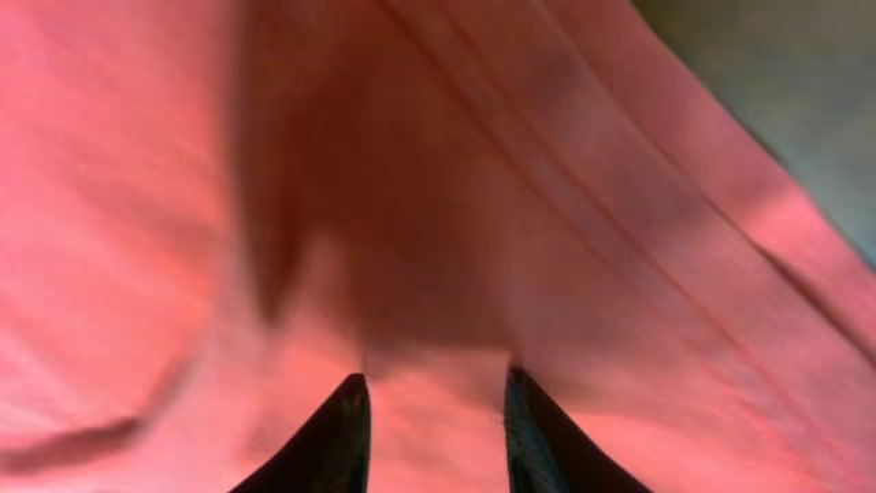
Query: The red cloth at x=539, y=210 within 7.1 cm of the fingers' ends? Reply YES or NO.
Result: YES
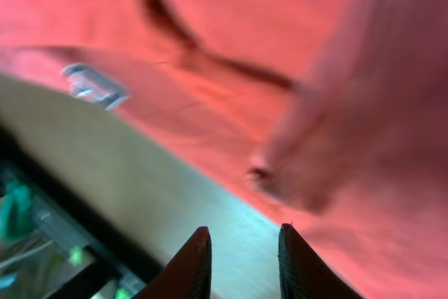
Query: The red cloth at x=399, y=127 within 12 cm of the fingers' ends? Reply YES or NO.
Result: YES
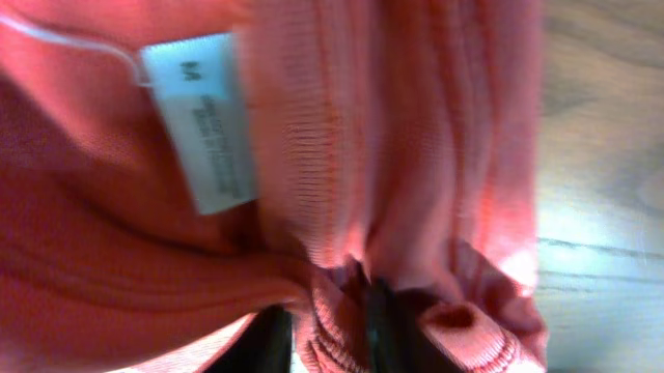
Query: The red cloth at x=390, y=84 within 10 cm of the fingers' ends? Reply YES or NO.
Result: YES
